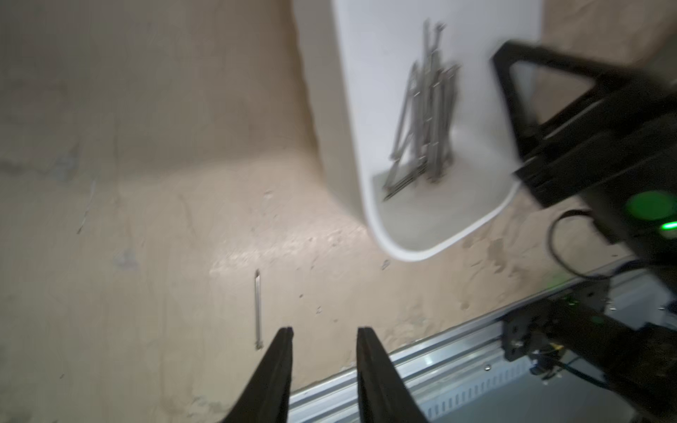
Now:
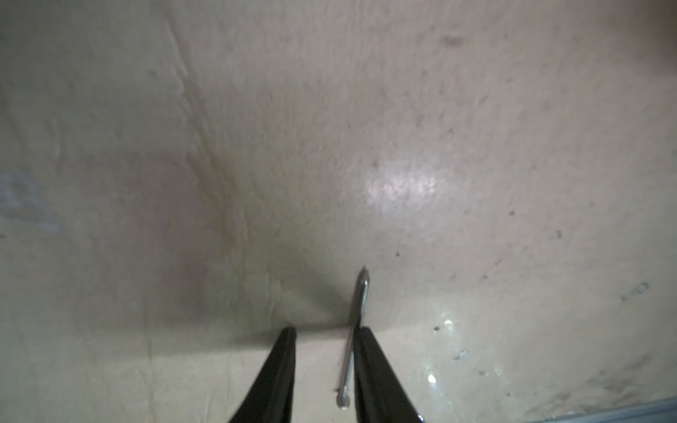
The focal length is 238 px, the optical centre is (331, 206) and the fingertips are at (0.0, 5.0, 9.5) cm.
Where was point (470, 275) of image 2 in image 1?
[305, 268]
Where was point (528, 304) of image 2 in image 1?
[338, 277]
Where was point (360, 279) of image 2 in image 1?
[257, 277]
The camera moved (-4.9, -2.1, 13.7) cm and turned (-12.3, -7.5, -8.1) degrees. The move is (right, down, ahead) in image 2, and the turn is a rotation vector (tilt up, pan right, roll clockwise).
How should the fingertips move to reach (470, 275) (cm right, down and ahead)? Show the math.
Match in image 1: (305, 268)
Lens distortion: small
Corrected for the turn = (305, 268) rotated by (12.3, 7.5, 8.1) degrees = (332, 213)
Parallax in x = 332 − 470 = -138 px
Pixels from centre = 332 − 331 = 1 px
Depth = (focal length × move right − pixels from centre × move ahead) / parallax = (238 × (-4.9) − 1 × 13.7) / (-138) = (-1166.2 − 13.7) / (-138) = -1179.9 / (-138) = 8.6 cm
Right of the camera ≈ 5.0 cm
Down from the camera ≈ 2.3 cm
Offset = (right, down, depth) − fingertips = (5.0, 2.3, 8.6) − (0.0, 5.0, 9.5) = (5.0, -2.7, -0.9) cm
If I closed now, would that point be between the fingertips? no
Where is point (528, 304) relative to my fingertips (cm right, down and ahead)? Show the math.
Match in image 1: (338, 277)
Lens distortion: small
Corrected for the turn = (338, 277) rotated by (12.3, 7.5, 8.1) degrees = (362, 227)
Parallax in x = 362 − 528 = -166 px
Pixels from centre = 362 − 331 = 31 px
Depth = (focal length × move right − pixels from centre × move ahead) / parallax = (238 × (-4.9) − 31 × 13.7) / (-166) = (-1166.2 − 424.7) / (-166) = -1590.9 / (-166) = 9.6 cm
Right of the camera ≈ 8.0 cm
Down from the camera ≈ 3.7 cm
Offset = (right, down, depth) − fingertips = (8.0, 3.7, 9.6) − (0.0, 5.0, 9.5) = (8.0, -1.3, 0.1) cm
If I closed now, would that point be between the fingertips? no
